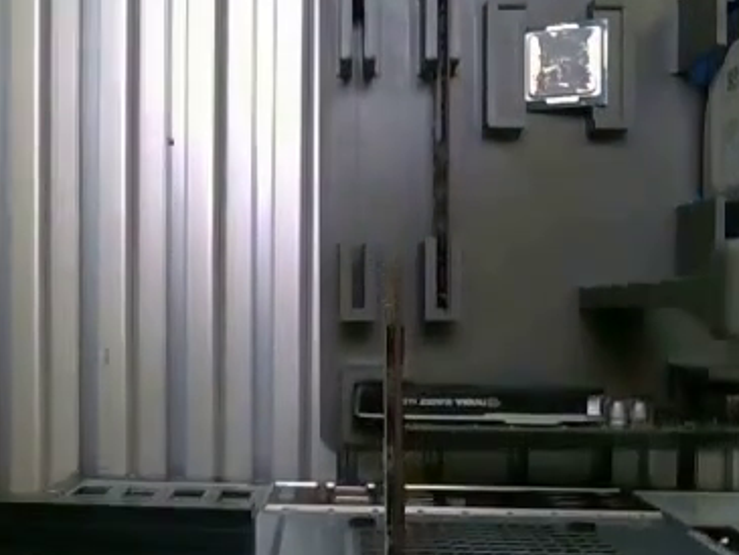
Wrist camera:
**Where along the depth axis is pixel (x=549, y=351), counting from the camera?**
35.9 cm

**distance from camera to pixel (x=551, y=15)?**
36.7 cm

**Where along the depth axis is the fixture plate @ (x=499, y=197), counting from the camera?**
36.2 cm

**Check: the small chip @ (x=565, y=65) nearer than 20 cm to camera?**
no

**Is the gap between the camera and pixel (x=29, y=15) smaller than 18 cm?**
no

**Camera distance of pixel (x=620, y=17)?**
36.2 cm

**Estimate depth: pixel (x=685, y=63).**
36.2 cm

**what depth is pixel (x=318, y=400) at**
36.1 cm

